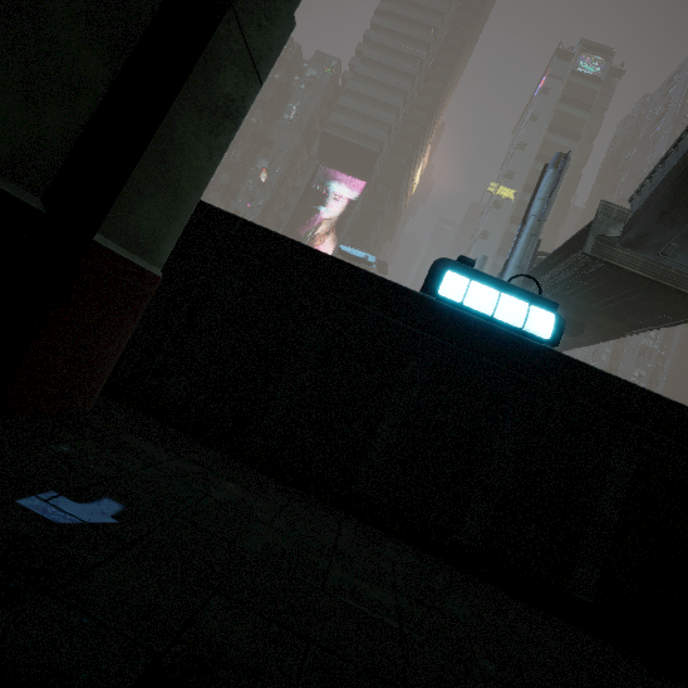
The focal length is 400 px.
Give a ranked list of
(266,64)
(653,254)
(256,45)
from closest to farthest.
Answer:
(256,45) → (266,64) → (653,254)

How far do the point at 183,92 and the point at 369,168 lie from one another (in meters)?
61.6

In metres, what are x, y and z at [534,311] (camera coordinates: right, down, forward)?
(1.73, -0.29, 3.55)

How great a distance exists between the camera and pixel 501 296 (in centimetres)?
360

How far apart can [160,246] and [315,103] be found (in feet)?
236

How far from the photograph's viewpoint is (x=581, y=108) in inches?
2541

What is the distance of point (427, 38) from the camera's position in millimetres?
58759

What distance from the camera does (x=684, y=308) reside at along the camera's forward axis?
1326cm

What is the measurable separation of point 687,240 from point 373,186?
5695 cm

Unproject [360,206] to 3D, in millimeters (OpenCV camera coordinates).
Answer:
(2715, -21354, 61015)

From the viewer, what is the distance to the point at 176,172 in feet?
9.14

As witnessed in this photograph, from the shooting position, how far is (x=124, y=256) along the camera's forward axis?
2.66 metres

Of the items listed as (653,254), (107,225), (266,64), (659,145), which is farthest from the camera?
(659,145)

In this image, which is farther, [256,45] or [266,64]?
[266,64]

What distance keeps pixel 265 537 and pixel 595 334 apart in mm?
20996

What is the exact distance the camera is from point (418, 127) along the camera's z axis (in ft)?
209

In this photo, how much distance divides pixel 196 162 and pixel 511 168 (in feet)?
252

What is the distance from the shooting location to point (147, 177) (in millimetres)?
2565

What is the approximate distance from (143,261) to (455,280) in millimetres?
2553

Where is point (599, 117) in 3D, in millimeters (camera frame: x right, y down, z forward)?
(45273, -40140, 67027)

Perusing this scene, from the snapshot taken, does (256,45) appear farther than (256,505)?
Yes

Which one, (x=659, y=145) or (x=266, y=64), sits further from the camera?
(x=659, y=145)

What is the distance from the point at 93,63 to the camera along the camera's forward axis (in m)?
1.92
